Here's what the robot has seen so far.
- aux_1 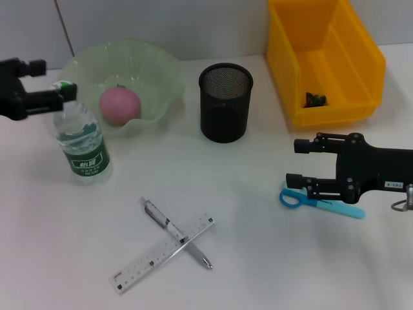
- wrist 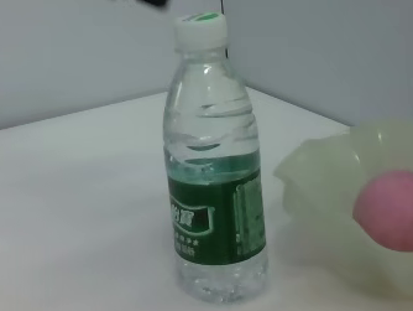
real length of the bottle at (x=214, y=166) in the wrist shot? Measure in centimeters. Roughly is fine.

18

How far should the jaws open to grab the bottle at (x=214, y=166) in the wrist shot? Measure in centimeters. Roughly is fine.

6

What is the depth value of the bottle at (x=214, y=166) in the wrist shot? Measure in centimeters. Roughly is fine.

45

